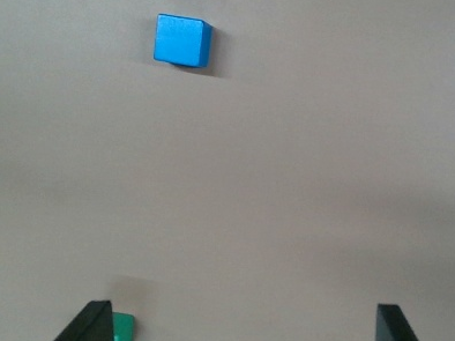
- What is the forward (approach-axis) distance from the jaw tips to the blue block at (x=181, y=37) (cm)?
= 33.0
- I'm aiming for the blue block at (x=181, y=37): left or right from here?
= left
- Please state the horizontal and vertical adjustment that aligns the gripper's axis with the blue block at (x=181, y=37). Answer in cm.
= left: 8.9 and up: 14.4
